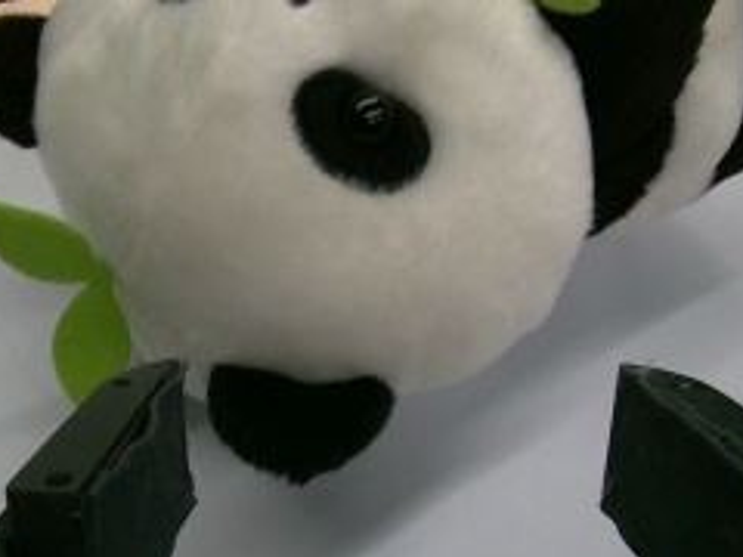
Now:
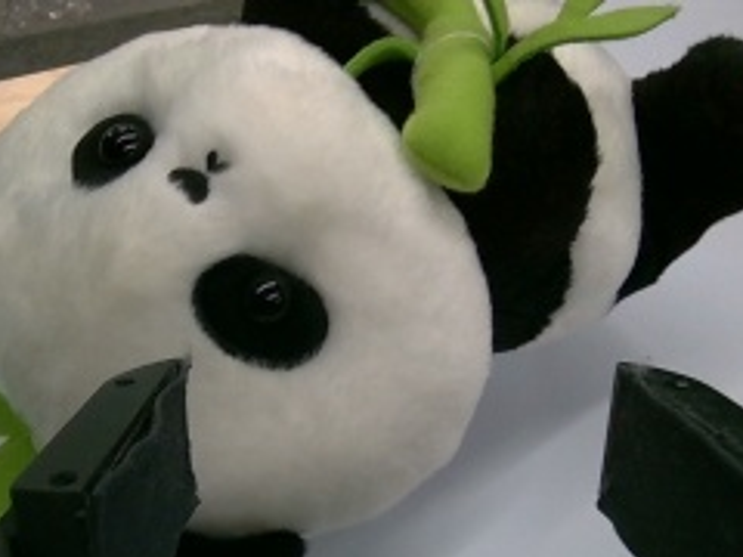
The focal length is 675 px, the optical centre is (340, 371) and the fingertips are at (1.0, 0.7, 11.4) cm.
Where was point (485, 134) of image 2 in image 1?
out of view
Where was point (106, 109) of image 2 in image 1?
out of view
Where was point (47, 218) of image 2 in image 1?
[138, 34]
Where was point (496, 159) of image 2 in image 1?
out of view
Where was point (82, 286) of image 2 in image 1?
[177, 92]
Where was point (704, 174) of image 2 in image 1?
out of view
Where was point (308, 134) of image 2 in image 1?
out of view
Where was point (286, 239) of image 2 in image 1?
[391, 50]
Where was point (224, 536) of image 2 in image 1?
[311, 379]
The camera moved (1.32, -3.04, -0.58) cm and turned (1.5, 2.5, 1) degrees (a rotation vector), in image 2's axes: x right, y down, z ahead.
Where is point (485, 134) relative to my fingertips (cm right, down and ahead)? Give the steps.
Same point in image 1: out of view, so can't triangulate
Estimated depth ~ 13.9 cm
Right of the camera = (x - centre x) * depth / focal length = (485 - 340) * 13.9 / 675 = 3.0 cm
Down from the camera = (y - centre y) * depth / focal length = (134 - 371) * 13.9 / 675 = -4.9 cm
Offset = (right, down, depth) - fingertips = (3.0, -4.9, 13.9) - (1.0, 0.7, 11.4) = (2.0, -5.6, 2.5) cm
Is that point where the fingertips would close? no
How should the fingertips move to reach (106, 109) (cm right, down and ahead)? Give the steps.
Same point in image 1: out of view, so can't triangulate
Estimated depth ~ 14.7 cm
Right of the camera = (x - centre x) * depth / focal length = (106 - 340) * 14.7 / 675 = -5.1 cm
Down from the camera = (y - centre y) * depth / focal length = (109 - 371) * 14.7 / 675 = -5.7 cm
Offset = (right, down, depth) - fingertips = (-5.1, -5.7, 14.7) - (1.0, 0.7, 11.4) = (-6.1, -6.4, 3.3) cm
Is that point where the fingertips would close? no
